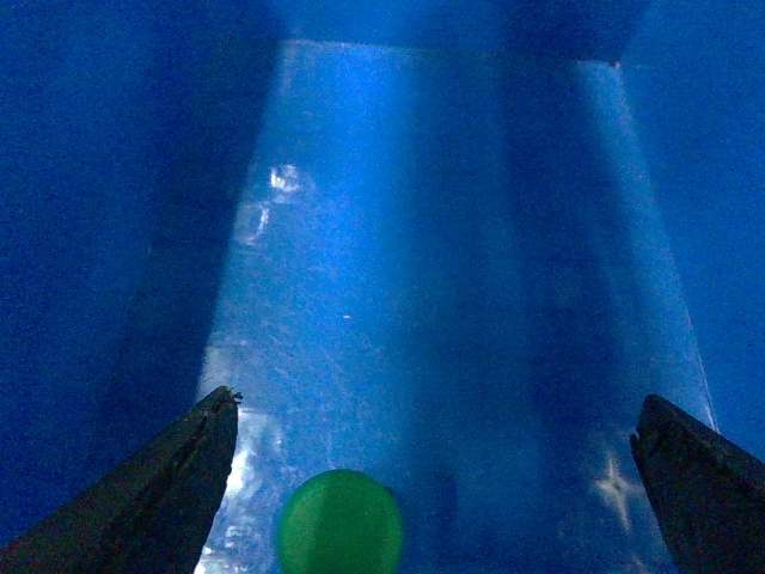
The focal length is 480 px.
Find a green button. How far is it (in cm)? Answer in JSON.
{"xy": [341, 521], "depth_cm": 13.8}
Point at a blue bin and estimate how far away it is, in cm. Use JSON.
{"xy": [454, 239], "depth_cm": 29.7}
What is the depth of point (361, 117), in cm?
33.6
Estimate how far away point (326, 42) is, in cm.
36.6
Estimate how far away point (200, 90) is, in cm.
33.7
